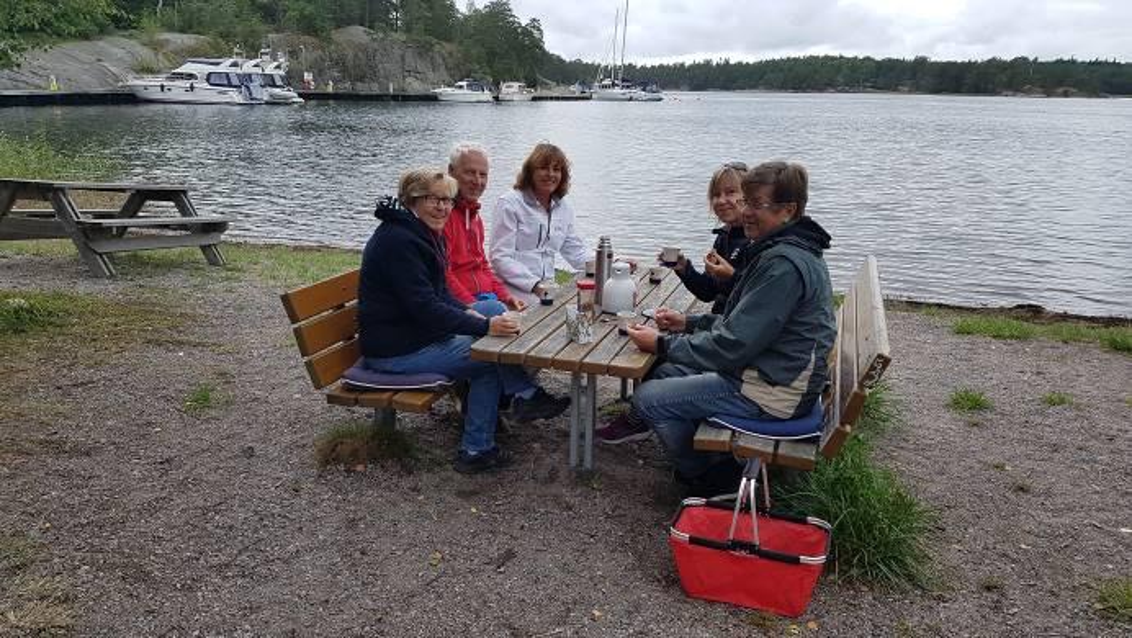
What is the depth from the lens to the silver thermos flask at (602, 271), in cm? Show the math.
Edges: (606, 235), (599, 307)
True span across the line of sight ≈ 39.4 cm
Span in the image = sqrt((606 - 599)^2 + (307 - 235)^2) = 72 px
Focal length ≈ 890 px
Distance from the camera = focal length * true span / span in the image = 890 * 39.4 / 72 = 487.0 cm
